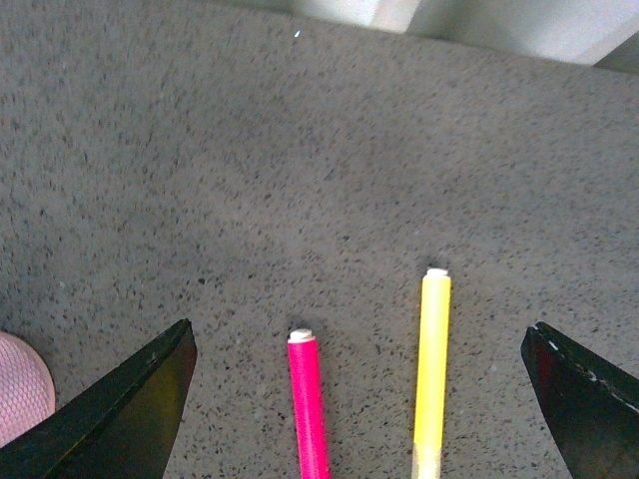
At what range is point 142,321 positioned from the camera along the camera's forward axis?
20.6cm

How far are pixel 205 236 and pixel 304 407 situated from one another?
104 millimetres

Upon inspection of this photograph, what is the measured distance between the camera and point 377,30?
254 mm

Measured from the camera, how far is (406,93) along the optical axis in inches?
9.77

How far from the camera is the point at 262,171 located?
0.228 metres

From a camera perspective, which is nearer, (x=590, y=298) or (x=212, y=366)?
(x=212, y=366)

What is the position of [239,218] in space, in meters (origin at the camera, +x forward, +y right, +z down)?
(0.222, -0.045, -0.015)

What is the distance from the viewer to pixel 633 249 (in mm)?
247

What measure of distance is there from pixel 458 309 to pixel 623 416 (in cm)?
16.1

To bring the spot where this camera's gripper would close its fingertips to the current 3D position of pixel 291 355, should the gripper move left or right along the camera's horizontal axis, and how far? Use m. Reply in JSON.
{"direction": "left", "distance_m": 0.022}

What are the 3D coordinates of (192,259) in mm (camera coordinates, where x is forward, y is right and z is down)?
(215, -69, 8)

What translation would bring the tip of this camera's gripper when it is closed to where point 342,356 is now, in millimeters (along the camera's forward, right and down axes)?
(115, 5, 39)

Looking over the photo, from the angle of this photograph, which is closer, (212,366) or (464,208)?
(212,366)

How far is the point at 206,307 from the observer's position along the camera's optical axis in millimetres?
212

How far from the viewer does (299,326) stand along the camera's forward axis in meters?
0.216

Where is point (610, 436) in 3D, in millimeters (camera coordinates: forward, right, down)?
(72, 53, 35)

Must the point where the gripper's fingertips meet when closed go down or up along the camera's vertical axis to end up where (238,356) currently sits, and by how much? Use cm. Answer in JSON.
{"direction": "down", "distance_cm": 3.7}

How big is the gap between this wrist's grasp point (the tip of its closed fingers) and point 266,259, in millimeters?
126

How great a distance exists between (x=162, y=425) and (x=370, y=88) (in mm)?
221

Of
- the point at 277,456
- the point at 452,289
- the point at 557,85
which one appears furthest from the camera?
the point at 557,85

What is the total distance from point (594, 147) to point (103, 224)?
0.303 meters

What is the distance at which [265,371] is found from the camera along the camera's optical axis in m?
0.209

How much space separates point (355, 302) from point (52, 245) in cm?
16.4

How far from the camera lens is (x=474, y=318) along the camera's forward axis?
8.95 inches

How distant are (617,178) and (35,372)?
1.156 feet

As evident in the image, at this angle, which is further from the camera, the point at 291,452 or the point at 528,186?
the point at 528,186

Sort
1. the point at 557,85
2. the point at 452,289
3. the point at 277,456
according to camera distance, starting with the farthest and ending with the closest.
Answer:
the point at 557,85, the point at 452,289, the point at 277,456
